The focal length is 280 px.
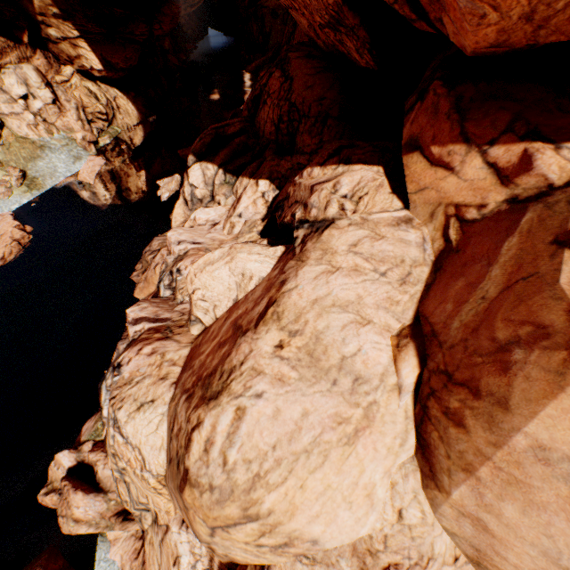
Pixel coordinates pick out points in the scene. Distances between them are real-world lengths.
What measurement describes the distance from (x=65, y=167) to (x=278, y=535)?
2991 cm

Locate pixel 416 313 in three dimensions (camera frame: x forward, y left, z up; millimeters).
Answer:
(5414, -2496, -550)

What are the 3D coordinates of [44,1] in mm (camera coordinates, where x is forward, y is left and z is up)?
(21109, 17844, 21010)

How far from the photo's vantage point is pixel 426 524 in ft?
13.4

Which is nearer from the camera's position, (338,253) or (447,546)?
(447,546)

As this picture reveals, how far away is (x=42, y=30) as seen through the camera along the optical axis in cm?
2283

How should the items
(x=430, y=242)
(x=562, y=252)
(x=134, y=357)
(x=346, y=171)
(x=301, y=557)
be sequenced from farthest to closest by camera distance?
1. (x=346, y=171)
2. (x=134, y=357)
3. (x=430, y=242)
4. (x=301, y=557)
5. (x=562, y=252)

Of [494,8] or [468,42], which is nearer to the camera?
[494,8]

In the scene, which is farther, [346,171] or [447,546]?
[346,171]

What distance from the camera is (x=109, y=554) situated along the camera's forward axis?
9680 millimetres

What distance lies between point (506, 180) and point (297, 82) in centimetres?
1105

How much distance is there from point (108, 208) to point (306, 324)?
21.8 m

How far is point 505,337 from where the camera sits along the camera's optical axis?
379cm

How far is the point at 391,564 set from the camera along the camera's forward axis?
395 cm

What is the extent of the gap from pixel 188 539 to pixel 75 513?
21.7 ft

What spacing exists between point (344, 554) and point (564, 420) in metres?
3.43

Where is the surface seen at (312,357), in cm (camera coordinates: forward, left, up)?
(492, -47, -125)

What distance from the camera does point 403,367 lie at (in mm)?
4832

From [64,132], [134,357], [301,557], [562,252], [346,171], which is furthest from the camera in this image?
[64,132]

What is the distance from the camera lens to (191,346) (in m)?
7.61

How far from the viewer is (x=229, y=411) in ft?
14.6

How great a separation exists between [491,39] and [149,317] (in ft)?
34.5

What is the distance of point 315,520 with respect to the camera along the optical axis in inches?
163
